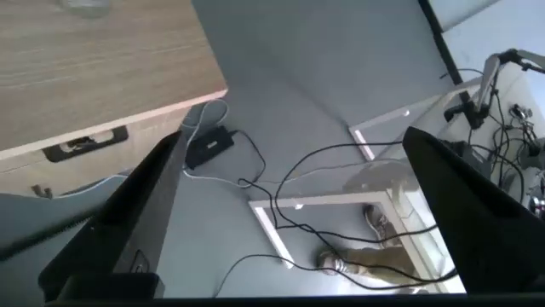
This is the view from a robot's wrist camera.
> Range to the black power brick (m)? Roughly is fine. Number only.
1.2
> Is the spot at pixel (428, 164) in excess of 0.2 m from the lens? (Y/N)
N
